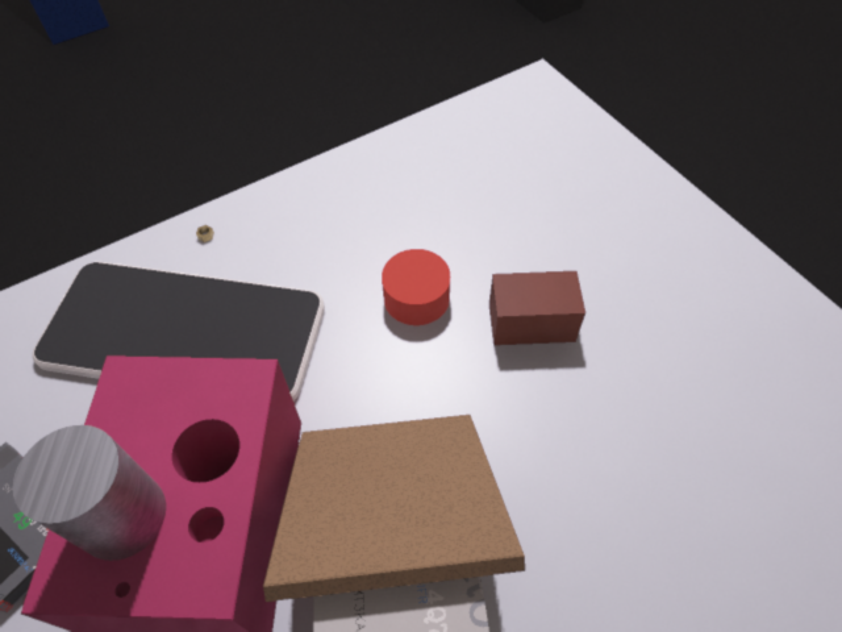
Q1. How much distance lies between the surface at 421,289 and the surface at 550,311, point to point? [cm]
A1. approximately 7.3 centimeters

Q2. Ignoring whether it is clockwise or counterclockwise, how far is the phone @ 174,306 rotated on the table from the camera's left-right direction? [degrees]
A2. approximately 10 degrees

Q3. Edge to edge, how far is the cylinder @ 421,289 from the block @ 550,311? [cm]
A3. approximately 2.3 centimeters

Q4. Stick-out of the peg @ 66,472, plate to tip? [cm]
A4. approximately 4.8 centimeters

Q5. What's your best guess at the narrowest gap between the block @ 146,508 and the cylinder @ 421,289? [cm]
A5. approximately 8.2 centimeters

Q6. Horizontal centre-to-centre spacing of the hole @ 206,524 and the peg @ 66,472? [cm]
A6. approximately 3.4 centimeters

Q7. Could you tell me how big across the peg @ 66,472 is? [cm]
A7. approximately 3.4 centimeters

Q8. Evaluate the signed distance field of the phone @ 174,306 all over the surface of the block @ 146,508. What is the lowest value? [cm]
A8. approximately 0.9 centimeters

